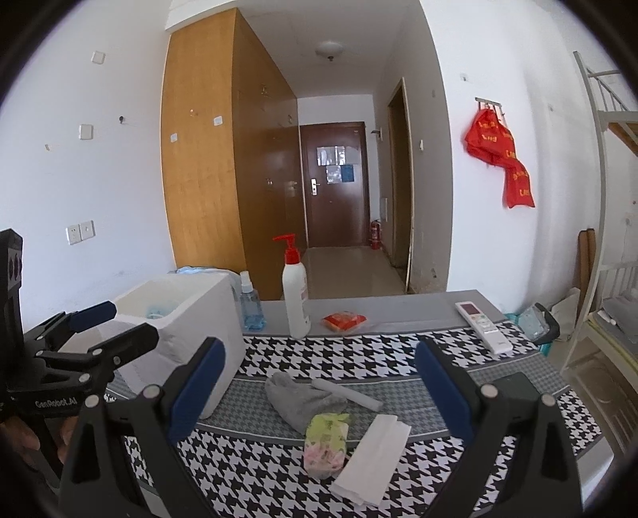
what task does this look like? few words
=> tidying items on a table
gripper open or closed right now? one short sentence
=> The gripper is open.
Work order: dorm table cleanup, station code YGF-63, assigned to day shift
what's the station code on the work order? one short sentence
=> The station code is YGF-63.
Which is nearest the camera out of the white foam box at 180,319 and the point at 347,395?
=> the white foam box
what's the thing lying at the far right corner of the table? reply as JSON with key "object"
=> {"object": "white remote control"}
How far off is the folded white tissue at 373,456 from whoever took this picture? I need it in m. Round it.
=> ~0.21 metres
Tell me how far into the scene the green-pink tissue pack at 327,442 sits, measured from the camera. I need it in m. Round it.
=> ~0.22 metres
